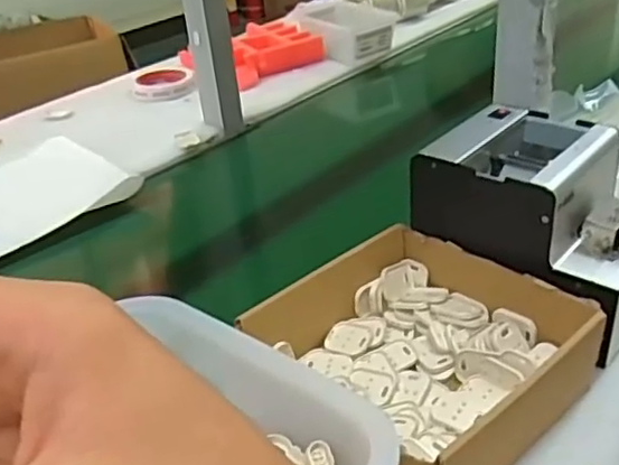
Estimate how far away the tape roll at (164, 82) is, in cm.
111.4
